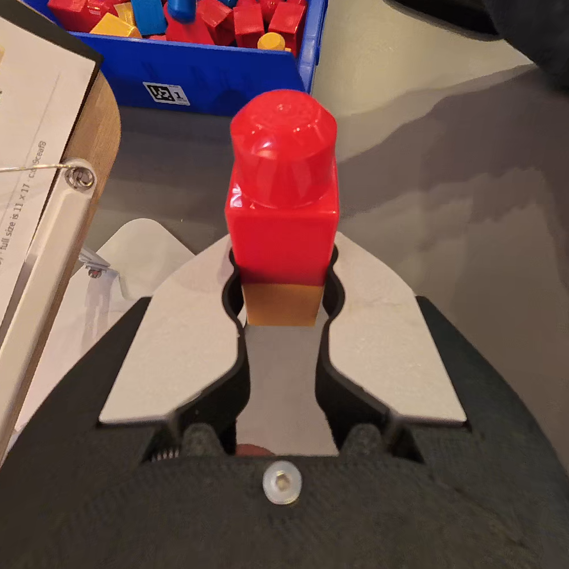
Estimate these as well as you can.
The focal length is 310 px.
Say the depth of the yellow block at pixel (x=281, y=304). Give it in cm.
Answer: Around 12.5 centimeters.
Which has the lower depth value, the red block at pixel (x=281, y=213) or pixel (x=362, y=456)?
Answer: Pixel (x=362, y=456).
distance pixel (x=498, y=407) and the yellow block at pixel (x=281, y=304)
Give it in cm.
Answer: Around 7.6 centimeters.
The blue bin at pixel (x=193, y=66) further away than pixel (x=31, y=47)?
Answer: Yes.
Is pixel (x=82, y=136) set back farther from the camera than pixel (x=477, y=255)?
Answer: No.
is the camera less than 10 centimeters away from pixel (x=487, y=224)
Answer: No.
